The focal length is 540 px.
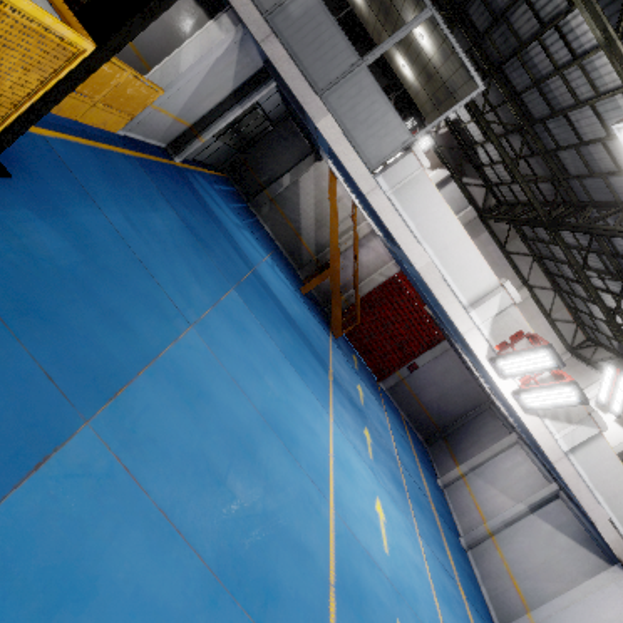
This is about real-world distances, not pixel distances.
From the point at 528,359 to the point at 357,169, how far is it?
5.72 meters

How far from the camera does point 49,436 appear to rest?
179 inches

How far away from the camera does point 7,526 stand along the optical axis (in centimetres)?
367

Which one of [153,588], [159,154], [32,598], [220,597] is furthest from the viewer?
[159,154]

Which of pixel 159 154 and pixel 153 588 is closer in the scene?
pixel 153 588

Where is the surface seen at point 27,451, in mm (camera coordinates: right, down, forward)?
(-2268, 1114, 4232)

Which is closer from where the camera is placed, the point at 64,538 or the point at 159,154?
the point at 64,538

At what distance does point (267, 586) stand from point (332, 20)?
35.6 feet

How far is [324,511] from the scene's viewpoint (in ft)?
29.9

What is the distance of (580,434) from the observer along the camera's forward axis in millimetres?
13145

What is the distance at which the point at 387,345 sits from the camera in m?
25.5

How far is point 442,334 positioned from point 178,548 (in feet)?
69.3

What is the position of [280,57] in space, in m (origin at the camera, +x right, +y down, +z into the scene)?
(-0.68, -5.54, 11.65)

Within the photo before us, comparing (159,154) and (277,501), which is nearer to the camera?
(277,501)

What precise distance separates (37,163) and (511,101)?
13458 millimetres

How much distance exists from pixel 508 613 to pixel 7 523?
1569 centimetres

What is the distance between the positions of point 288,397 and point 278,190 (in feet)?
47.6

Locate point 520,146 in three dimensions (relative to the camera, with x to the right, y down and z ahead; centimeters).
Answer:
(688, -547, 1786)

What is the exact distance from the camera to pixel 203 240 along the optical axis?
1326cm

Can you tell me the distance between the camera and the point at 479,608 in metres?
14.9

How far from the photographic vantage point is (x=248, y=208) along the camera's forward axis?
23.8 m

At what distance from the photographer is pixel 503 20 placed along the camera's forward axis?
44.5 feet

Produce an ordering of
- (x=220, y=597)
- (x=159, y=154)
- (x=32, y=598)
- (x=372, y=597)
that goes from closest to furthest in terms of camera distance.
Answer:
(x=32, y=598) → (x=220, y=597) → (x=372, y=597) → (x=159, y=154)
